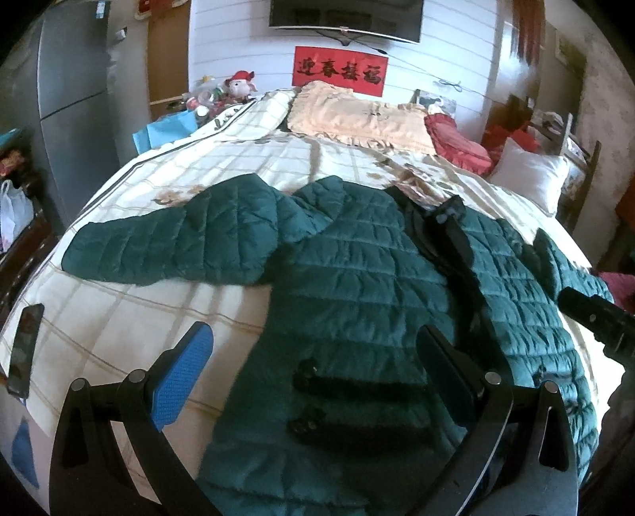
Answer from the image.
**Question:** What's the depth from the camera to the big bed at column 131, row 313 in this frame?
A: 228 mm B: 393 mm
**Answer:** A

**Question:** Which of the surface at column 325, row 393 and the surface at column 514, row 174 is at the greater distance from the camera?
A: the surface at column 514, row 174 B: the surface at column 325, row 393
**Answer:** A

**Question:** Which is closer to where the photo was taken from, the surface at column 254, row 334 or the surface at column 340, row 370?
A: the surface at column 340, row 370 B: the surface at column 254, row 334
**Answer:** A

